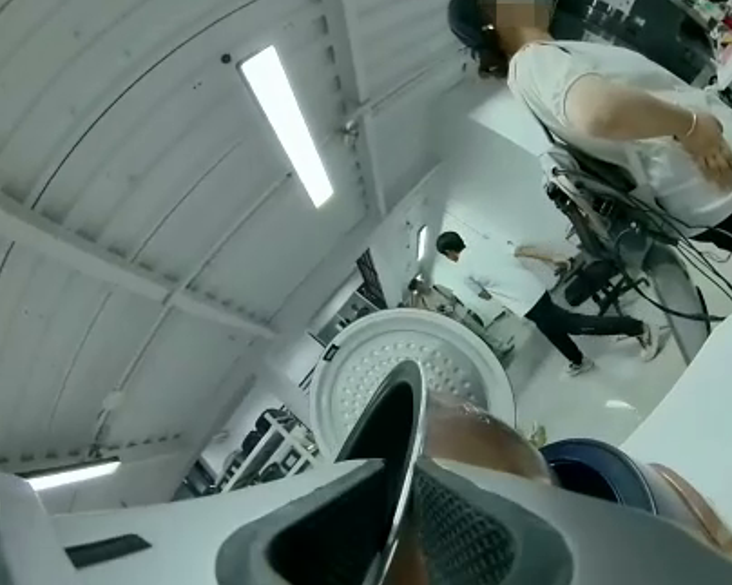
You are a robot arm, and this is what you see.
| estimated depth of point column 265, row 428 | 2.58 meters |
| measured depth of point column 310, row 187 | 1.93 meters |
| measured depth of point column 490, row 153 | 2.87 meters |
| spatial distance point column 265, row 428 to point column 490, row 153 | 3.94 meters |
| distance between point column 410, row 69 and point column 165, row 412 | 4.37 meters |
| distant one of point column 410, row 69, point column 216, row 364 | Point column 216, row 364 |
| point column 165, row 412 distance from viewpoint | 2.55 meters |
